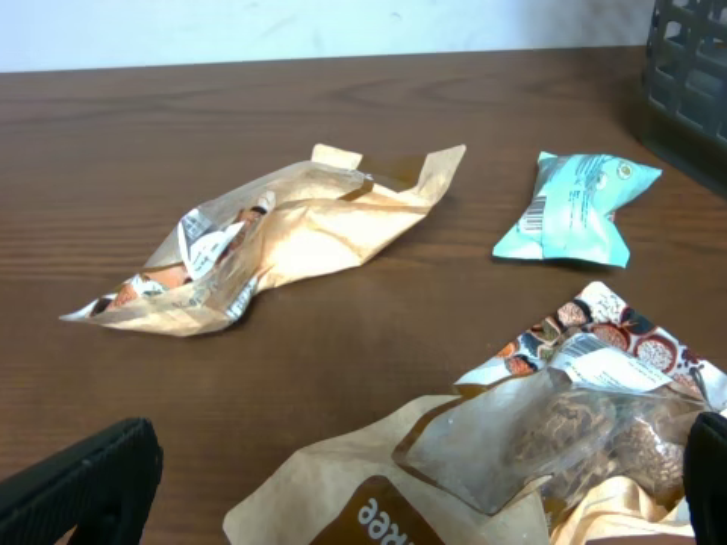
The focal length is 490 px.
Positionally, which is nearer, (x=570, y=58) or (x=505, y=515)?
(x=505, y=515)

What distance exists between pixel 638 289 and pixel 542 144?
0.172 meters

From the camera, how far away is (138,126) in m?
0.476

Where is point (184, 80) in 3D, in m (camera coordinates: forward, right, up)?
(0.544, -0.194, 0.209)

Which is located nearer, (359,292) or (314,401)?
(314,401)

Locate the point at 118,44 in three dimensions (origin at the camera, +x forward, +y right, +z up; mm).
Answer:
(566, -275, 257)

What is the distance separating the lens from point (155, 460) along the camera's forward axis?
0.313 feet

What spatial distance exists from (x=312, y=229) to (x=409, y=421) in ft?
0.410

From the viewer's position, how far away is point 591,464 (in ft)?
0.587

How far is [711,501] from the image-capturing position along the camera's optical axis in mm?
78

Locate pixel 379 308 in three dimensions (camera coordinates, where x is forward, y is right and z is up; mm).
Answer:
(295, 10, -21)

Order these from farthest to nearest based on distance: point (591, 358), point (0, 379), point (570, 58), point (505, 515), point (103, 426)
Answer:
point (570, 58) > point (0, 379) > point (103, 426) > point (591, 358) > point (505, 515)

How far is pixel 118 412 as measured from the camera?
10.10 inches

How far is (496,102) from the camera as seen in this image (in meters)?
0.469

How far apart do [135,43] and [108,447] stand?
602 millimetres

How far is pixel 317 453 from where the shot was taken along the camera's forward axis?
0.224m

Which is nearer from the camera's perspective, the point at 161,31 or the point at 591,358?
the point at 591,358

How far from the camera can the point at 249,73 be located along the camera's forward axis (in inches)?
21.61

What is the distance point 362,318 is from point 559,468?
14.0 centimetres

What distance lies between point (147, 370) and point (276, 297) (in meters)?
0.081

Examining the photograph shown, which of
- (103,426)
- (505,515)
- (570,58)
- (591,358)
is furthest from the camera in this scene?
(570,58)

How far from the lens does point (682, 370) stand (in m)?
0.219
